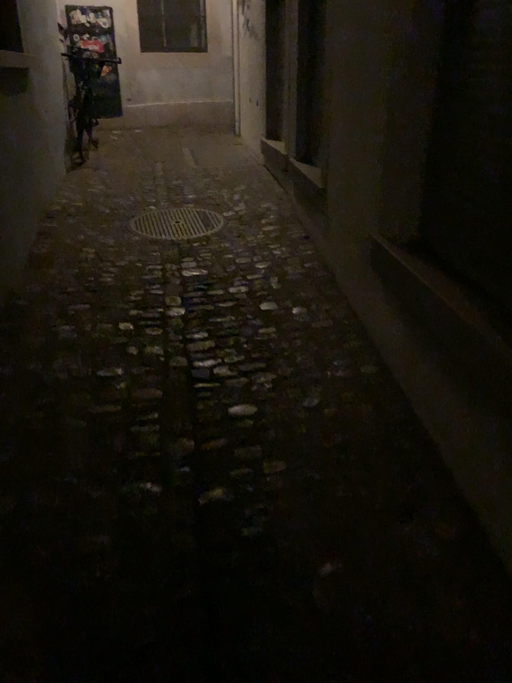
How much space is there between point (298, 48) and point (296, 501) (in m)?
3.55

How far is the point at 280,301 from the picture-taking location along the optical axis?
2.86 m

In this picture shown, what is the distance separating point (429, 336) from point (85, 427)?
47.8 inches

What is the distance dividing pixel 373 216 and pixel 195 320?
96cm

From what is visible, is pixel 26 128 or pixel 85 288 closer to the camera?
pixel 85 288

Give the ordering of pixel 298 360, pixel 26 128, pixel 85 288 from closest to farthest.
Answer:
pixel 298 360 → pixel 85 288 → pixel 26 128

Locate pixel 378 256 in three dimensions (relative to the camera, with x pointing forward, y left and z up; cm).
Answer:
(227, -50, 31)

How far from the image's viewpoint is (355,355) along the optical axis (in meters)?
2.39

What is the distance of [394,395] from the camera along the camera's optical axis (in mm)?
2117

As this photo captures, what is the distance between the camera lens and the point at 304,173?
12.7 feet

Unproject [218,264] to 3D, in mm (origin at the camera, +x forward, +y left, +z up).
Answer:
(3334, 214, 413)

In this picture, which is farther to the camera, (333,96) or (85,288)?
(85,288)

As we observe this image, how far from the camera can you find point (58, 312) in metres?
2.74

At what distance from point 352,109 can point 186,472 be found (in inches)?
70.2

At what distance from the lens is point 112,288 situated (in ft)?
9.90

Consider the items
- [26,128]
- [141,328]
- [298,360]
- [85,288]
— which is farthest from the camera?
[26,128]

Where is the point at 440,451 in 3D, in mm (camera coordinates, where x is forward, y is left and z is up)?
(1777, -583, -368)

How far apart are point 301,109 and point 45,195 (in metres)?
2.01

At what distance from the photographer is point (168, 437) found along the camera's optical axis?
6.42ft

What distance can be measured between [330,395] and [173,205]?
110 inches

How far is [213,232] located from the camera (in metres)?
3.85

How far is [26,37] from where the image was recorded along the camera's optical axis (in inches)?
146

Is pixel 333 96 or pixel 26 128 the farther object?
pixel 26 128
